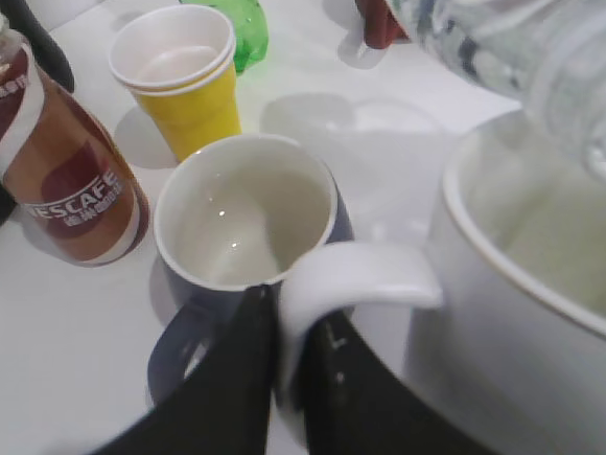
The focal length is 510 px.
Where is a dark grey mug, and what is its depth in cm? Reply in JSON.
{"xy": [251, 201], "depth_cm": 25.7}
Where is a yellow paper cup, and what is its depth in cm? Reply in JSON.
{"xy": [172, 57], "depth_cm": 31.7}
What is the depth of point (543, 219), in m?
0.132
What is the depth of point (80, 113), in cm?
24.8
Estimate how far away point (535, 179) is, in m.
0.128
